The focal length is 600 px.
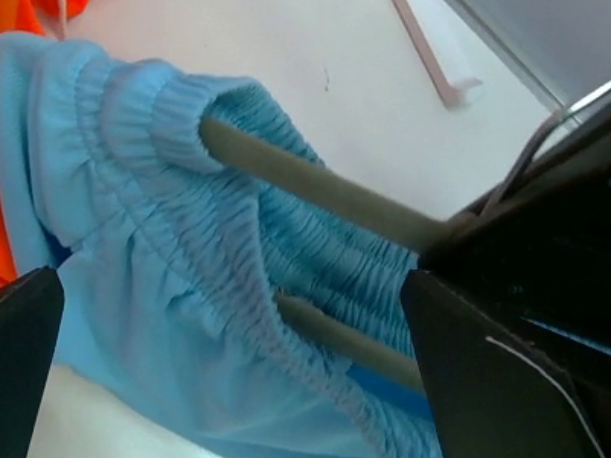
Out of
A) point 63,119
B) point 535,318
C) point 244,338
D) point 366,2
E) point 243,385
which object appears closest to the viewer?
point 535,318

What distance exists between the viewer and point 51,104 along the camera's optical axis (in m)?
0.17

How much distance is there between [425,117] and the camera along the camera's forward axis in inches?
22.08

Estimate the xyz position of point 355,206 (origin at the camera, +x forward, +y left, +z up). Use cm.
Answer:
(15.9, -1.3, 0.6)

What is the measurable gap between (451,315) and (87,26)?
474 mm

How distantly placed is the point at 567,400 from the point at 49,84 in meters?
0.15

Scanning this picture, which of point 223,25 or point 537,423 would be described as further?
point 223,25

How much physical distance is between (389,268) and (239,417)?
82 mm

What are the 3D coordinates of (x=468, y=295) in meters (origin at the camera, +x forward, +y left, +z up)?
(0.129, -0.034, -0.014)

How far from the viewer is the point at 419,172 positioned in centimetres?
53.9

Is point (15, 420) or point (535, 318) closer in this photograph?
point (15, 420)

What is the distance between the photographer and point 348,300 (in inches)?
9.33

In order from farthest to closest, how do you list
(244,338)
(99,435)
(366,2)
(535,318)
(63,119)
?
(366,2) > (99,435) > (244,338) > (63,119) > (535,318)

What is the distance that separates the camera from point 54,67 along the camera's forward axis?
169mm

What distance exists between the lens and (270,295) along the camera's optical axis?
0.17 m

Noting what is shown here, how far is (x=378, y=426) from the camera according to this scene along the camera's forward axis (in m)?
0.19

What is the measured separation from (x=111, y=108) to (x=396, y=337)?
13.6 centimetres

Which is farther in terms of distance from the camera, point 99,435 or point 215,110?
point 99,435

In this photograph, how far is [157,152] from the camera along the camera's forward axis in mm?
164

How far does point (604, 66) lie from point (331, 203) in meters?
0.57

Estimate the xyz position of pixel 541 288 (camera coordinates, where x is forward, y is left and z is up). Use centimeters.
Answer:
(14.5, -5.5, -1.4)

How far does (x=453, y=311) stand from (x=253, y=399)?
11.4 cm

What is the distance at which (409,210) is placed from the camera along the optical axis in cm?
15.8
